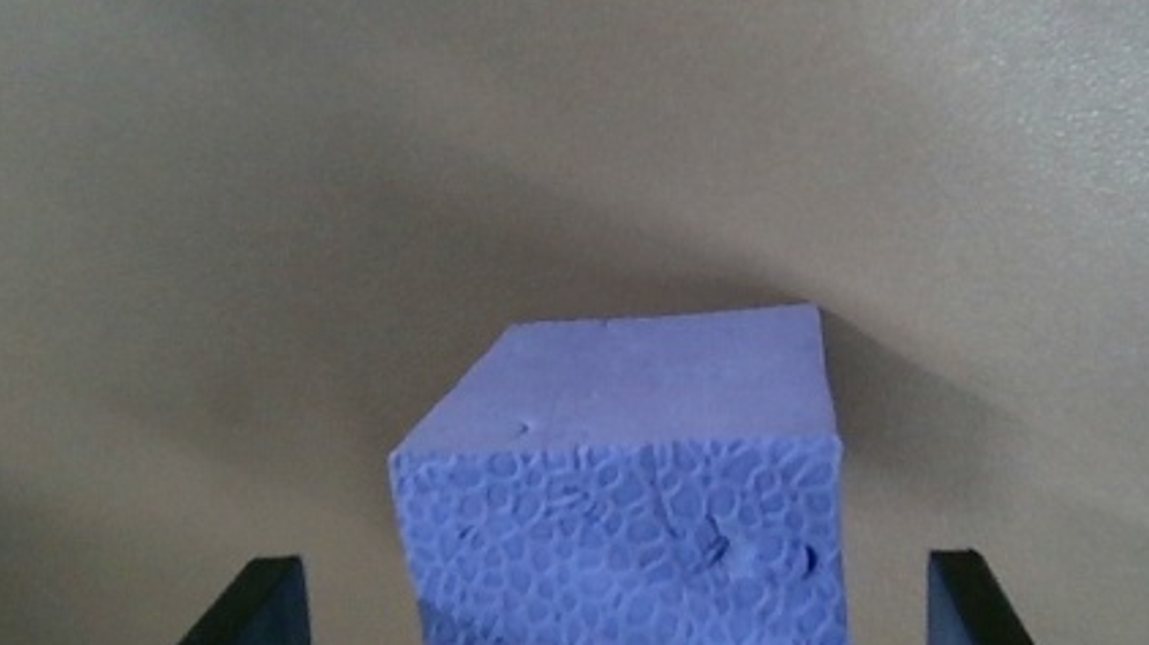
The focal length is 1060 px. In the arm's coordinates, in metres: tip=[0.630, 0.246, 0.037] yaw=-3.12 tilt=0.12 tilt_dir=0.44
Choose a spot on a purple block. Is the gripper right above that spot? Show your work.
Purple block: pixel (619, 493)
Going straight down, the gripper lands at: (620, 567)
Error right in the picture ≈ 0.005 m
Error up in the picture ≈ 0.024 m
Picture right, in the arm's axes = (cos(yaw), sin(yaw)) = (cos(-3.12), sin(-3.12)) = (-1.000, -0.022)
Picture up, in the arm's axes = (-sin(yaw), cos(yaw)) = (0.022, -1.000)
Move = error right × picture right + error up × picture up = 0.005 × (-1.000, -0.022) + 0.024 × (0.022, -1.000) = (-0.004, -0.024) m
Goal = tip + move = (0.630, 0.246) + (-0.004, -0.024) = (0.626, 0.222) m
Length of the move = √((-0.004)² + (-0.024)²) = 0.024 m
Lined up (within 0.02 m)? 0.024 ≥ 0.02, so no
